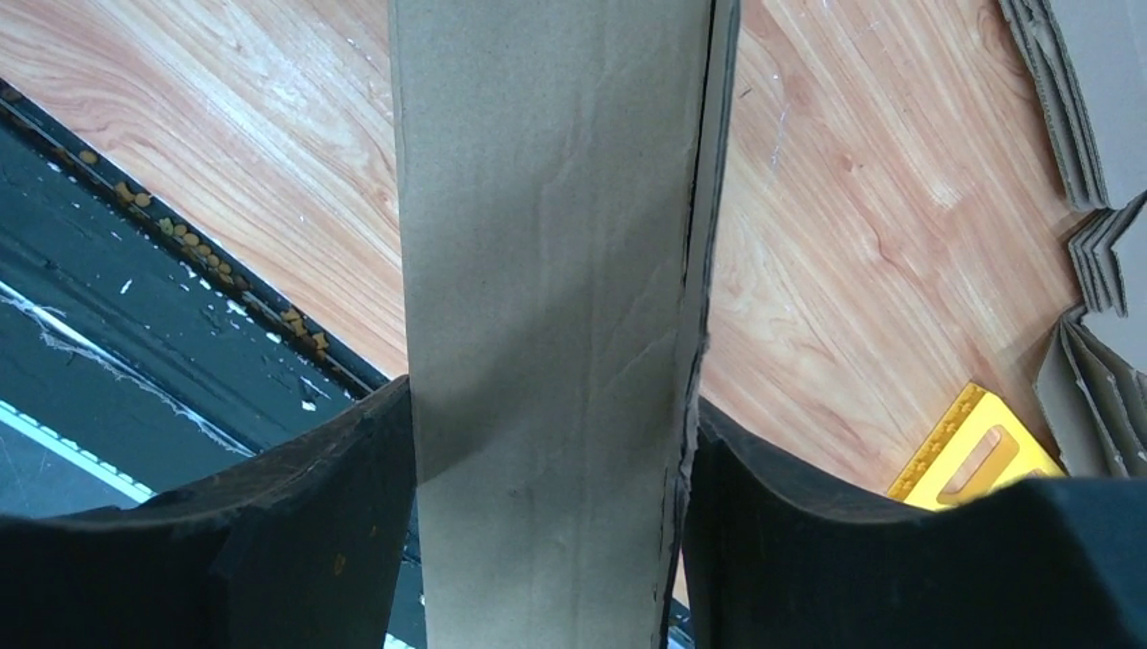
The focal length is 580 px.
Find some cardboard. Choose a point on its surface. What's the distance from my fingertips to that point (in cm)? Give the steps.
Where the fingertips would meet: at (544, 391), depth ≈ 14.9 cm
Cardboard: at (563, 102), depth ≈ 10.7 cm
Forward = object depth - fingertip depth = 10.7 - 14.9 = -4.2 cm
Right of the fingertips ≈ 0.5 cm
Down from the fingertips ≈ -5.8 cm
Total distance = √(forward² + right² + down²) = √((-4.2)² + 0.5² + (-5.8)²) = 7.2 cm
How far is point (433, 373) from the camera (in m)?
0.13
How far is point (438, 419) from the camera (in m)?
0.13
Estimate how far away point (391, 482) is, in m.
0.11
